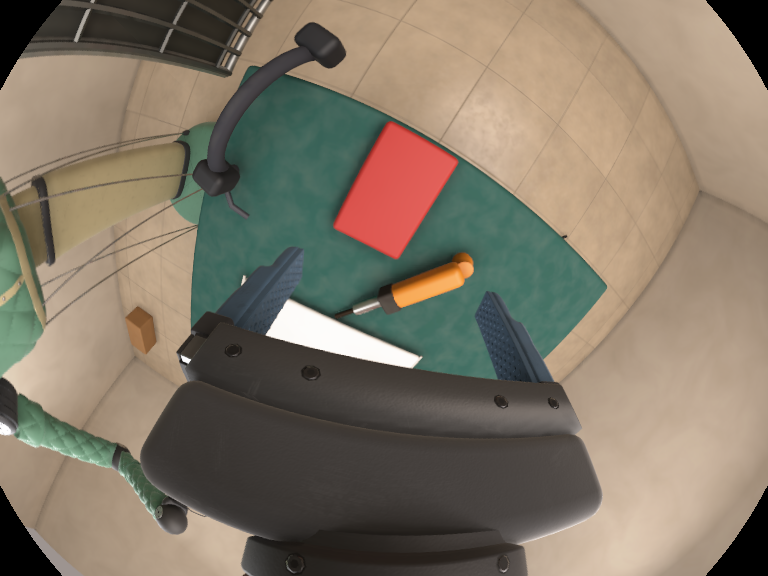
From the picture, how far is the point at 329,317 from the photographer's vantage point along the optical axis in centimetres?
58.2

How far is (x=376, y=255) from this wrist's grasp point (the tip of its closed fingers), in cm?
36.7

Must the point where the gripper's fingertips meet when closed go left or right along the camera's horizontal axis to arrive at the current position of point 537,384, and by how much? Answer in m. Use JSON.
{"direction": "right", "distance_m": 0.042}

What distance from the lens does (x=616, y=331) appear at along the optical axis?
4.881ft

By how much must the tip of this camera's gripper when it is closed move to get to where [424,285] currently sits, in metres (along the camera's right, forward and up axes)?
(0.069, 0.329, 0.002)

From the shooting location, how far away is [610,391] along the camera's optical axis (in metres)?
1.323

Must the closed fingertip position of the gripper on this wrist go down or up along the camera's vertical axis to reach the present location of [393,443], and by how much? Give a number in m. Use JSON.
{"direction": "down", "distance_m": 0.034}

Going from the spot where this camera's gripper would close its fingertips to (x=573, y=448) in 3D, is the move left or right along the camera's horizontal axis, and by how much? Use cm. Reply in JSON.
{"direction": "right", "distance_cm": 4.5}

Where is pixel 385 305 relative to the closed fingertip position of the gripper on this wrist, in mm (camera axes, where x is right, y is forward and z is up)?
(-4, 361, -37)

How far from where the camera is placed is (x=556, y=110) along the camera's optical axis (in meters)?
0.873

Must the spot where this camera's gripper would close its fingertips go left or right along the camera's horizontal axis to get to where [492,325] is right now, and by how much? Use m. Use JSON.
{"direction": "right", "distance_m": 0.053}

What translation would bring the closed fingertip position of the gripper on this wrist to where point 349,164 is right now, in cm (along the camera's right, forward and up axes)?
(-6.8, 27.3, 21.8)

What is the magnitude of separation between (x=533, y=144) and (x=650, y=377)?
173.6 centimetres

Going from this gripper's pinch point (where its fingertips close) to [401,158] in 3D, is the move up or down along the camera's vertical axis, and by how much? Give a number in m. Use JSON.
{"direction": "up", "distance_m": 0.212}

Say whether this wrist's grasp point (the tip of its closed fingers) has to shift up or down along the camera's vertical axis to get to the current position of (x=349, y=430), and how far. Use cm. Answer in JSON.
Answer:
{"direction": "down", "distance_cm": 3.1}

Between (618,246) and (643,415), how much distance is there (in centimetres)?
117.7

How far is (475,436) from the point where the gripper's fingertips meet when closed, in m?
0.108

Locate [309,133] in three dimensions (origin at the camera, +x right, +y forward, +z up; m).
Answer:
(-0.133, 0.396, 0.276)

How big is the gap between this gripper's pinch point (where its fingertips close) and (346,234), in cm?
34.0

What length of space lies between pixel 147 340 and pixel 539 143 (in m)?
3.200
